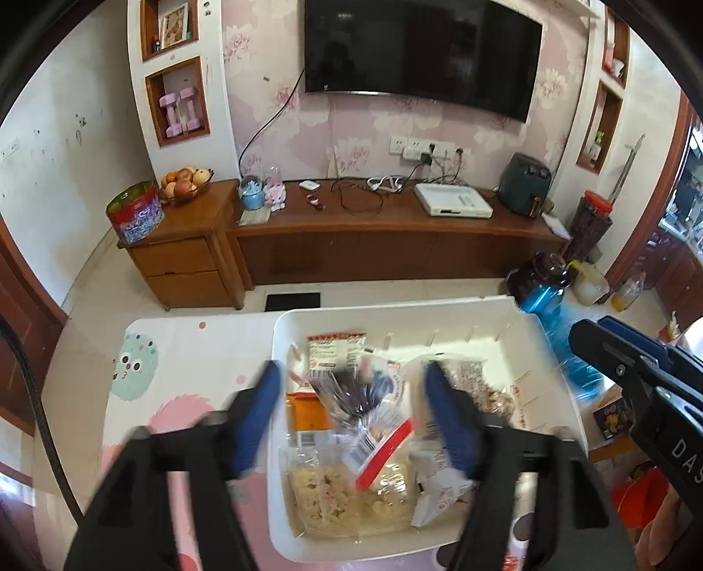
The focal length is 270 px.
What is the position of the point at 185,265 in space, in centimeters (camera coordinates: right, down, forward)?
(-67.9, -13.3, 96.4)

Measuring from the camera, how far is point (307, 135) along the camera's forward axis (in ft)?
3.592

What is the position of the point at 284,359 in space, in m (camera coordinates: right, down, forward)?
(-0.071, 0.068, 0.284)

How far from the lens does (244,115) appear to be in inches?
38.12

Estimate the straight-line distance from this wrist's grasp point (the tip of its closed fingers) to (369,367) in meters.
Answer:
0.169

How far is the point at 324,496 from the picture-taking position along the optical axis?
0.640 feet

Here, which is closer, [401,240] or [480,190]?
[401,240]

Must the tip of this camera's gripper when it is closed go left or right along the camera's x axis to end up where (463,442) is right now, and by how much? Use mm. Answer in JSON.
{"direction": "right", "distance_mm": 35}

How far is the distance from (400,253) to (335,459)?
3.494 feet

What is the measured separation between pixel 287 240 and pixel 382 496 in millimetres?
1028

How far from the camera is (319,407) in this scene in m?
0.265

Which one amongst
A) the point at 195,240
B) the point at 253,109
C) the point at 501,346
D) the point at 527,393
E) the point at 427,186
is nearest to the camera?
the point at 527,393

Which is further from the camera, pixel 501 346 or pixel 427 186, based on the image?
pixel 427 186

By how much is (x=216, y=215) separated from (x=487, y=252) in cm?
122.8

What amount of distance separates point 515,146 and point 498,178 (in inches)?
9.05

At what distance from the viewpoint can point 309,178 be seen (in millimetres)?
1279

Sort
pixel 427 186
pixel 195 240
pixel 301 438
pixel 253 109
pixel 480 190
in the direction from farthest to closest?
pixel 480 190 > pixel 427 186 > pixel 253 109 > pixel 195 240 > pixel 301 438

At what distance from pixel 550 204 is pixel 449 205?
2.558ft

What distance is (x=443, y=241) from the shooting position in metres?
1.141

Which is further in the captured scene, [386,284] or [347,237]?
[386,284]

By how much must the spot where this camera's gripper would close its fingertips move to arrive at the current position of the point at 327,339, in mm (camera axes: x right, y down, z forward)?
(-25, 13, 178)

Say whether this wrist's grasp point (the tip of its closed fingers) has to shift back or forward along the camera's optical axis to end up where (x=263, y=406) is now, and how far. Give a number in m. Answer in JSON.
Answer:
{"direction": "back", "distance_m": 0.041}

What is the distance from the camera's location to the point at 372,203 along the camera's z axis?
113.8 cm

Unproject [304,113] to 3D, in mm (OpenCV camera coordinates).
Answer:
(-206, -837, 1003)

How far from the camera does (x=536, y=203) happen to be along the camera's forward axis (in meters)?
1.067

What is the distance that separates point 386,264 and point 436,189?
448 millimetres

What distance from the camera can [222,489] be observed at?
0.047 metres
